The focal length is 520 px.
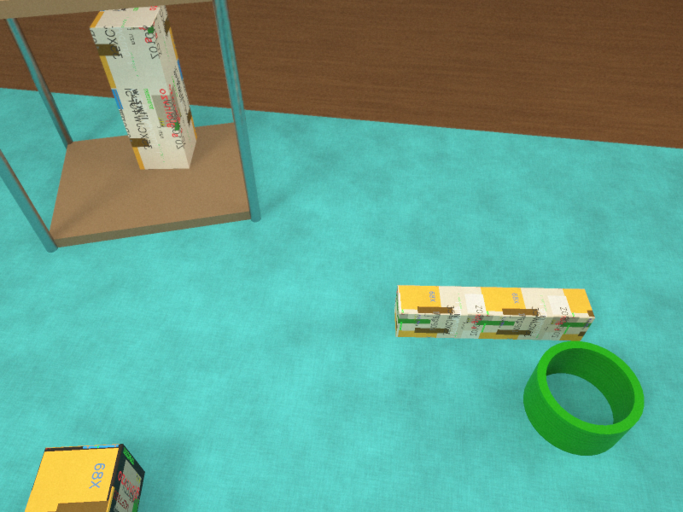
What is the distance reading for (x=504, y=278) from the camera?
0.611 m

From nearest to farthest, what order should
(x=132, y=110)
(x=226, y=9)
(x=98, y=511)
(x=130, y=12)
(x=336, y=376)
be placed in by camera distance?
(x=98, y=511)
(x=226, y=9)
(x=336, y=376)
(x=130, y=12)
(x=132, y=110)

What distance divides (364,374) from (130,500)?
0.771 feet

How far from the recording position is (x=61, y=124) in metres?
0.731

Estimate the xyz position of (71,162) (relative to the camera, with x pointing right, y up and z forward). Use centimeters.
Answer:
(-37.7, 13.0, 72.8)

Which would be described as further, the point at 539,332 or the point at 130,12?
the point at 130,12

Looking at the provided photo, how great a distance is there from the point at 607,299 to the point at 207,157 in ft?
1.792

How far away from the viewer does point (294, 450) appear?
47.6 centimetres

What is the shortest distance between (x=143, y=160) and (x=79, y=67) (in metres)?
1.933

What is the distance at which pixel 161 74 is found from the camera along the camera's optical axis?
61.4cm

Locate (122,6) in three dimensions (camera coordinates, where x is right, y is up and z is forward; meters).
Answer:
(-0.192, 0.219, 0.457)

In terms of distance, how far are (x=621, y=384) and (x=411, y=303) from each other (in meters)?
0.208

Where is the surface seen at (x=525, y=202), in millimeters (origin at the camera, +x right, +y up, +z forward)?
(246, 71, 699)

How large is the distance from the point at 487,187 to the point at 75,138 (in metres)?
0.613

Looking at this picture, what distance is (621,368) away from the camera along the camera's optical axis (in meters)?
0.479

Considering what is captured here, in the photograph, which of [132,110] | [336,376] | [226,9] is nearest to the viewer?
[226,9]

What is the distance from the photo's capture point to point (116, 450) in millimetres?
410

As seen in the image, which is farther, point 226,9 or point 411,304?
point 411,304

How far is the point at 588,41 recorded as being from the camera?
246.8cm

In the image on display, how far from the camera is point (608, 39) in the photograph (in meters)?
2.480

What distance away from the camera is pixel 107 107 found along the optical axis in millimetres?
844

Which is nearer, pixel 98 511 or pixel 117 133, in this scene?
pixel 98 511

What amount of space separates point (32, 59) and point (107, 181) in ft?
0.566
